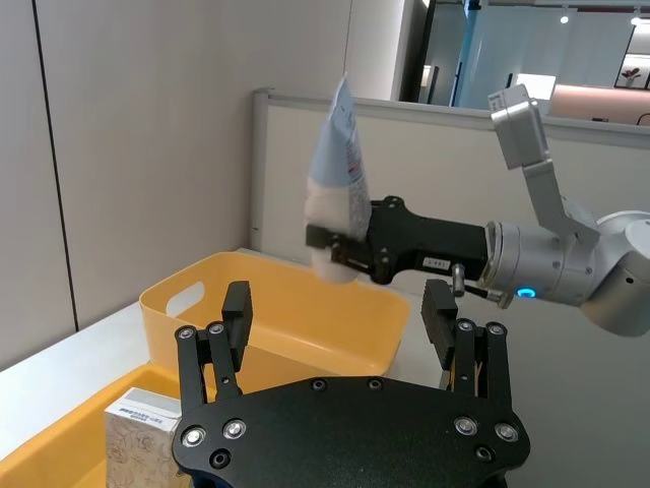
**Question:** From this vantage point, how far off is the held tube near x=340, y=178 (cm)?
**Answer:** The camera's distance to the held tube near x=340, y=178 comes out to 28.4 centimeters.

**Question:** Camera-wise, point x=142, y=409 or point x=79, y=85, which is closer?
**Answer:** Of point x=142, y=409 and point x=79, y=85, the one in front from the camera's view is point x=142, y=409.

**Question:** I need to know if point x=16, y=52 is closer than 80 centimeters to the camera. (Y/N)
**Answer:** Y

